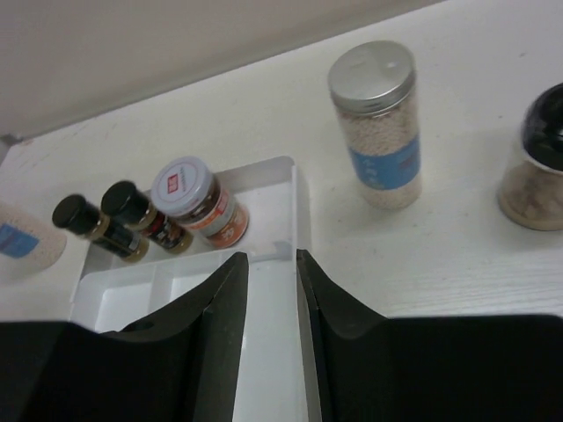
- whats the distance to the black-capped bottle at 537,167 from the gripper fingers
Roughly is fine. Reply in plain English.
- That's about 20 centimetres.
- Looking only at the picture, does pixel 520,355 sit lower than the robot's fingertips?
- Yes.
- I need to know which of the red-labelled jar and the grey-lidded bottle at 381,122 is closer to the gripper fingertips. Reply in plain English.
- The grey-lidded bottle — that one's closer.
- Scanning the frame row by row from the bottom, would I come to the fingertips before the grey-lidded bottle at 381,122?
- Yes.
